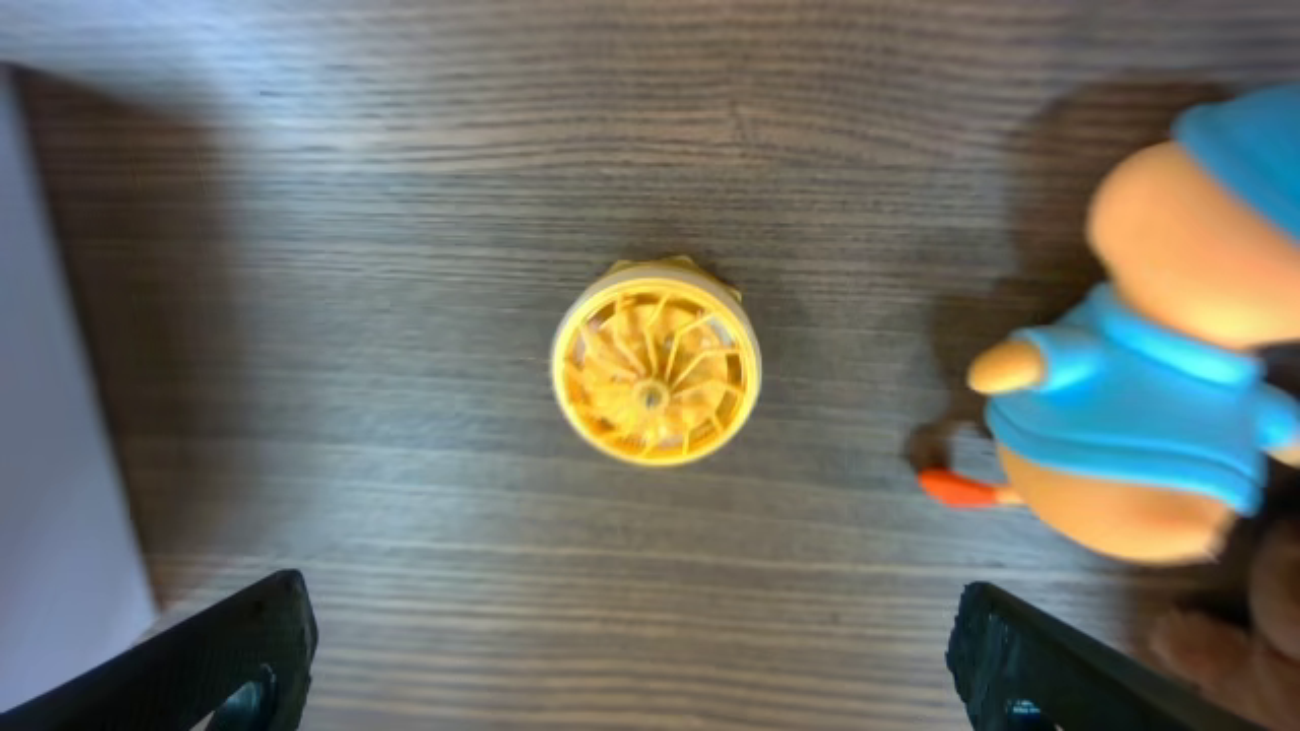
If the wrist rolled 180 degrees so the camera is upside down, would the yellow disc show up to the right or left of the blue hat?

right

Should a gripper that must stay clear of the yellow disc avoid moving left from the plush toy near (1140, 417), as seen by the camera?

yes

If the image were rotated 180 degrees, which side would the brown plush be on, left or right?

left

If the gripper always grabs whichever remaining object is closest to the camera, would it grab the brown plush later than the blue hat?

yes

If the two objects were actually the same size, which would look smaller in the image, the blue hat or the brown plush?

the brown plush

